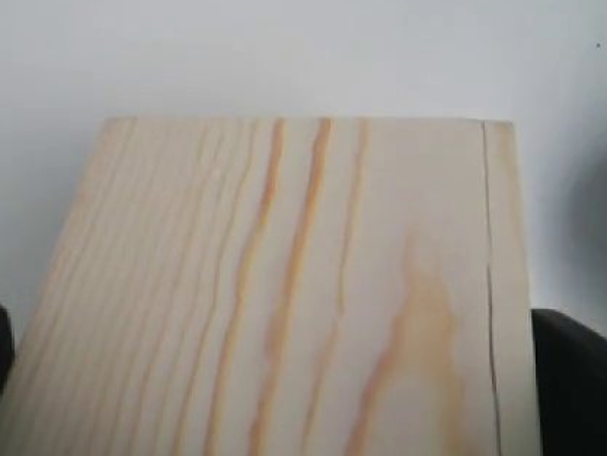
Would pixel <264, 386> be more than 20 cm from the camera in this shot? (yes/no)
Answer:
No.
how far away is pixel <344, 70> from the camera in this shot
Reply in plain English.
Answer:
21.1 cm from the camera.
Find out if pixel <395, 383> is farther than 6 cm from the camera
(yes/no)
Answer:
Yes.
Roughly how far is pixel <344, 70> from pixel <395, 383> in the actual scene? Reply in plain English.
Answer:
They're about 12.8 cm apart.
Find the distance between pixel <376, 235> and the camera. Reply in plain English.
Answer:
Somewhere near 11.4 cm.
Could you work out the distance between pixel <264, 386> and pixel <42, 265>? Reply in plain English.
Answer:
Straight line: 11.8 cm.
